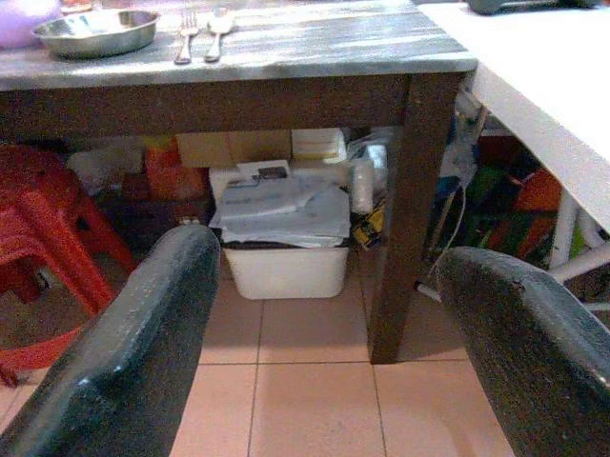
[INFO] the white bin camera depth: 98.9 centimetres
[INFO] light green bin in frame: N
